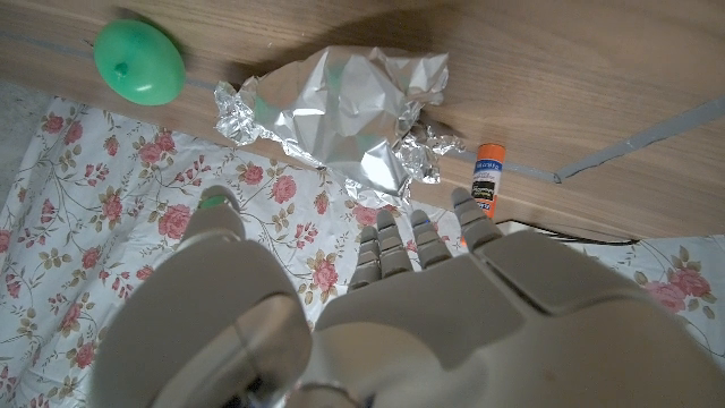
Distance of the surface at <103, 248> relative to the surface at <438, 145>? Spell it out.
Eighty-two centimetres

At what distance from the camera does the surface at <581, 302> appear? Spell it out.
Five centimetres

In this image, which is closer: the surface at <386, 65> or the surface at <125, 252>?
The surface at <386, 65>

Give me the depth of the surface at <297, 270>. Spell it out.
Fifty-seven centimetres

